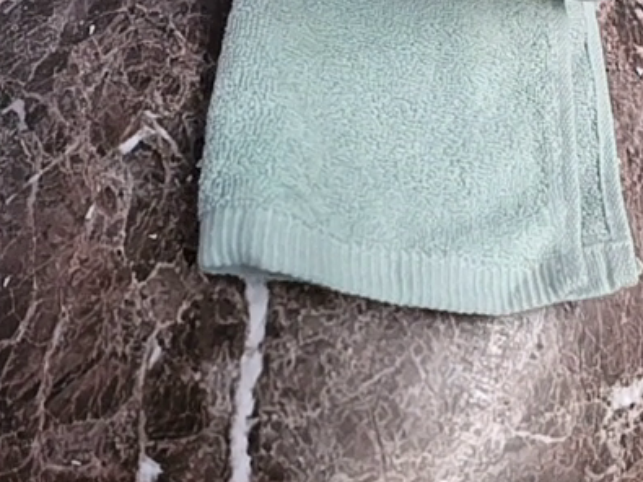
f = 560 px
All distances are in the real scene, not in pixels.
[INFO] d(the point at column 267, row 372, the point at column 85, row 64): 11 cm
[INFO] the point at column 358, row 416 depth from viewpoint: 15 cm
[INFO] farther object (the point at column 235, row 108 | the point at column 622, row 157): the point at column 622, row 157
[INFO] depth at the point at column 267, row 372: 15 cm
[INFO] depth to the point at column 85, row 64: 16 cm
